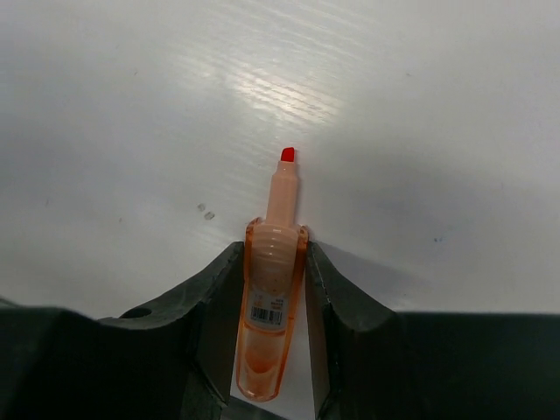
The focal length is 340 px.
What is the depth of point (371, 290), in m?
0.149
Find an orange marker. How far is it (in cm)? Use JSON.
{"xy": [275, 241], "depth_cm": 13.9}
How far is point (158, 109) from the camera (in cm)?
14.7
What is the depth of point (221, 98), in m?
0.143
